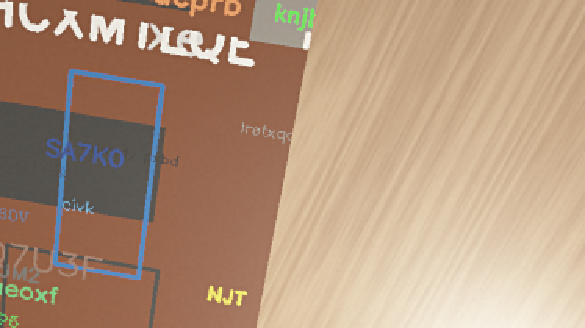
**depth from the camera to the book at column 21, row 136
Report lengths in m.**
Depth: 0.273 meters.

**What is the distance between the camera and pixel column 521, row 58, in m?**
It's roughly 0.291 meters from the lens.

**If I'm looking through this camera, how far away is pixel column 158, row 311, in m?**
It's roughly 0.296 meters from the lens.

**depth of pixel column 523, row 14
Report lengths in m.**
Its depth is about 0.285 meters.

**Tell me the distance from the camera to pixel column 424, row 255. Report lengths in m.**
About 0.318 meters.

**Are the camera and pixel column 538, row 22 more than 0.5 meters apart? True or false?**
false

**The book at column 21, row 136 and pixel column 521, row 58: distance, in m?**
I get 0.151 meters.

